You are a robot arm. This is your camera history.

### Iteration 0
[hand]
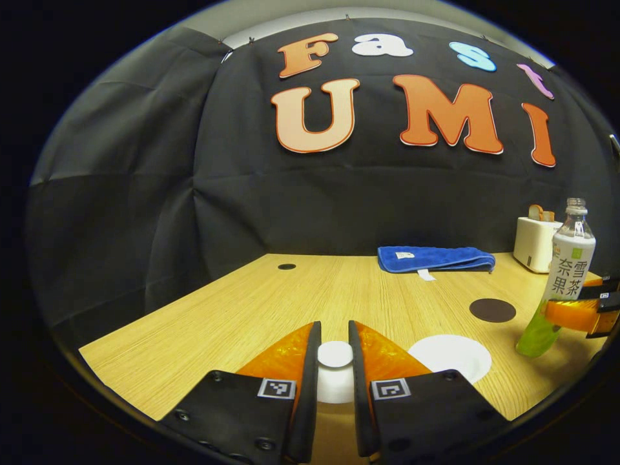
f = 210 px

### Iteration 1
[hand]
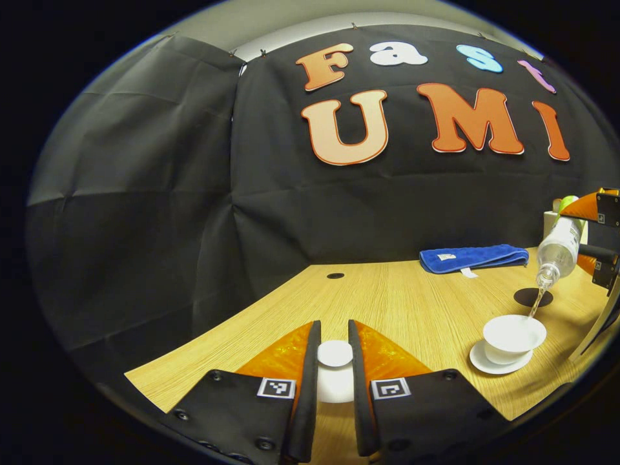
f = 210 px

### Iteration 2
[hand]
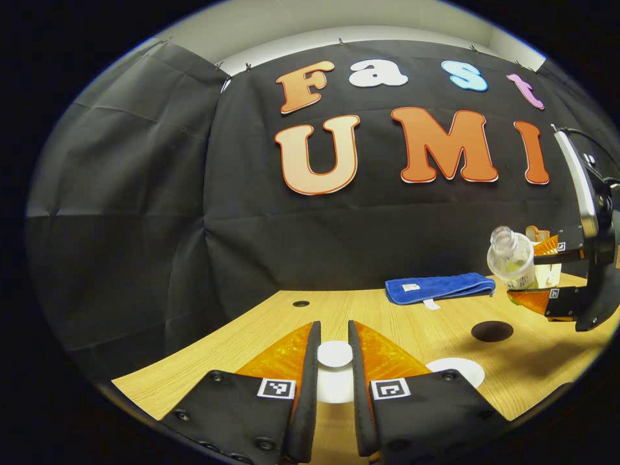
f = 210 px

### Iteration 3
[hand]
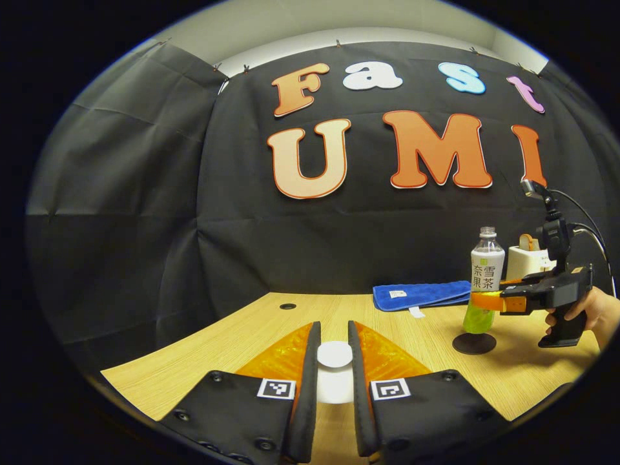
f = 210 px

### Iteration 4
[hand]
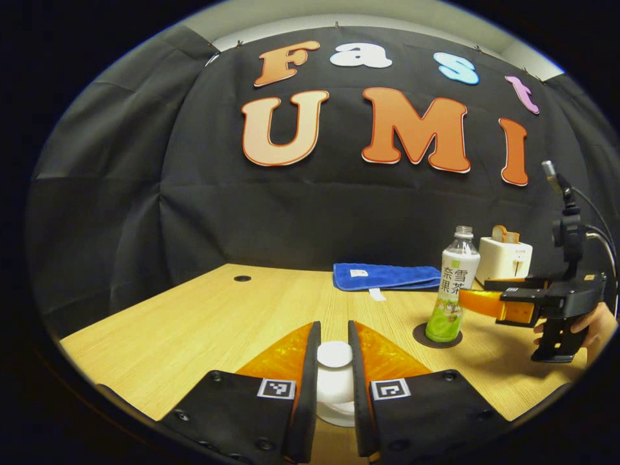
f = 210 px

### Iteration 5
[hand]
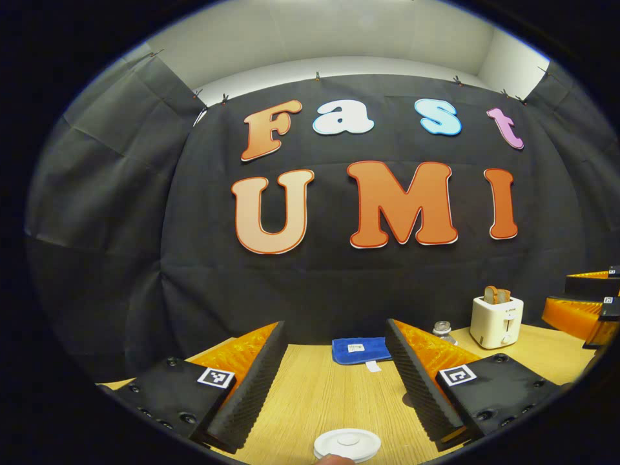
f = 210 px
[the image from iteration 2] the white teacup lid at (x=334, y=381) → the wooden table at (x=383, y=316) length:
46 centimetres.
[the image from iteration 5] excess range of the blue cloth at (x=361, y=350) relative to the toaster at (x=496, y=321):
21 centimetres.
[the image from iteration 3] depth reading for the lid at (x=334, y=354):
10 centimetres.
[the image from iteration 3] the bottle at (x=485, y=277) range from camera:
24 centimetres.
